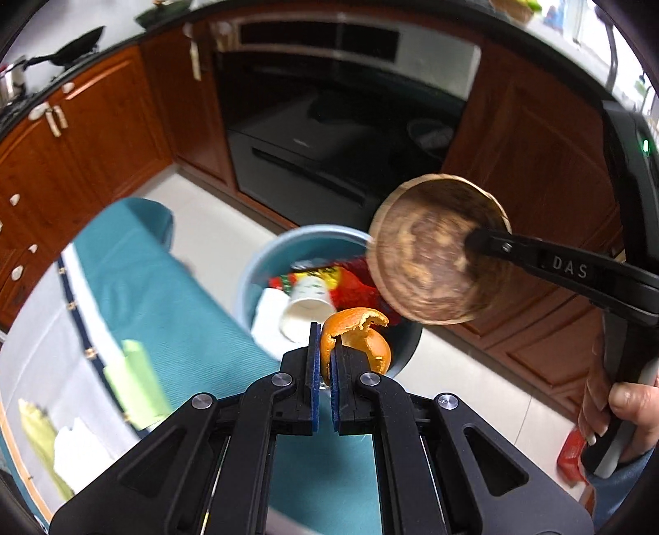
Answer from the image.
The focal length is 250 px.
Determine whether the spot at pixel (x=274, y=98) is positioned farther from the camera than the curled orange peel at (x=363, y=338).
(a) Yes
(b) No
a
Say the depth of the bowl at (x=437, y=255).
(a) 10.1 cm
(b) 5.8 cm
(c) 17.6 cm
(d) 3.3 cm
c
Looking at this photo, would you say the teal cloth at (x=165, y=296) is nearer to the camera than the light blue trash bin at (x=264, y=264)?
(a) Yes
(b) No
a
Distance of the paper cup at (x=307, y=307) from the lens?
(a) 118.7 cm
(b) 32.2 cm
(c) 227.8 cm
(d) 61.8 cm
b
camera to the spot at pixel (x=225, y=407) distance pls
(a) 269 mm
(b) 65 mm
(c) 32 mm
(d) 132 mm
b
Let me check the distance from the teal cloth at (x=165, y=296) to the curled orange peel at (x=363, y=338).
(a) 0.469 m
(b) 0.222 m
b
